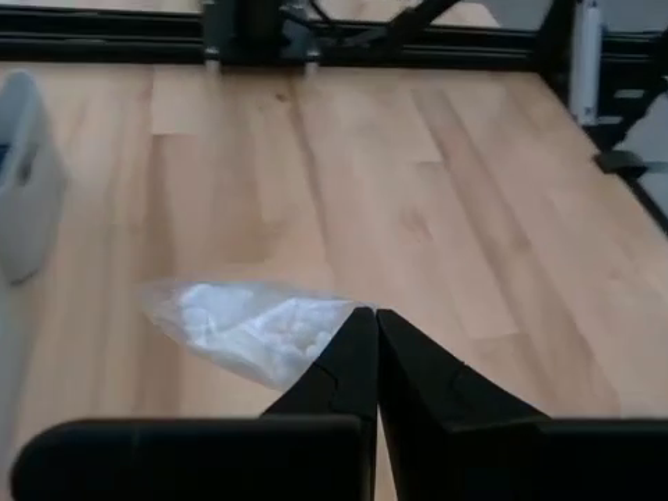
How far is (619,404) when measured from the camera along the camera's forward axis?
0.31m

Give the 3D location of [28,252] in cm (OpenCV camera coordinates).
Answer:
(-20.4, 0.1, 29.8)

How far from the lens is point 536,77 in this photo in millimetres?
581

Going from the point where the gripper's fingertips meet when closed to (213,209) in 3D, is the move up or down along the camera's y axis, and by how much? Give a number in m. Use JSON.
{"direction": "up", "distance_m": 0.054}

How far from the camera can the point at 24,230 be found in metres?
0.29

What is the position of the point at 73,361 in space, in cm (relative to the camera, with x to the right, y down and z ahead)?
(-16.3, 6.9, 28.0)

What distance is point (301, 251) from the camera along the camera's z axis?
356 mm

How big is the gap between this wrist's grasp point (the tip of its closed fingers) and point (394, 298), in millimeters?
235

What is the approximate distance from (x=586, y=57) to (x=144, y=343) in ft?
1.82

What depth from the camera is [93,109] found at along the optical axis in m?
0.42

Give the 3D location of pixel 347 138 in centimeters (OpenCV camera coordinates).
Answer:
(1.3, -11.1, 45.0)

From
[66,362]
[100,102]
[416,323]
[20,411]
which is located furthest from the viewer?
[100,102]

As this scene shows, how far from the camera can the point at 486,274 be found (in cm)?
36.9

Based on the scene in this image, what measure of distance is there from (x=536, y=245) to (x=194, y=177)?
30.6 cm

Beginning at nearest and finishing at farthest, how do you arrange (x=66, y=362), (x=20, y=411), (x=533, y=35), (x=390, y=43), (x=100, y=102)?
(x=20, y=411) < (x=66, y=362) < (x=100, y=102) < (x=390, y=43) < (x=533, y=35)

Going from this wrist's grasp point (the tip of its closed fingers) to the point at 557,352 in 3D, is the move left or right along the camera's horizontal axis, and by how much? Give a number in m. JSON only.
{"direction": "right", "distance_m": 0.156}

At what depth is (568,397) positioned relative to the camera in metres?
0.31

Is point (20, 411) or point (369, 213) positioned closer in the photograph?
point (20, 411)

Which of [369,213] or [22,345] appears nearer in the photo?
[22,345]

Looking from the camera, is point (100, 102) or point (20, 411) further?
point (100, 102)

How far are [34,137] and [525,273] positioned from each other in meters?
0.38

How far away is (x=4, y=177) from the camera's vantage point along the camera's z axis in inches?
10.32

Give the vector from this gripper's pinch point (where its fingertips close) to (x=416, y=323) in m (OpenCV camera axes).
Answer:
(0.050, 0.033, 0.222)

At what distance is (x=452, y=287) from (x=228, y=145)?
9.39 inches

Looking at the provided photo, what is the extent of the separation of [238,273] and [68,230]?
133mm

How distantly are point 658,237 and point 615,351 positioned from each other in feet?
0.52

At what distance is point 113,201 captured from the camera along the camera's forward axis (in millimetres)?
362
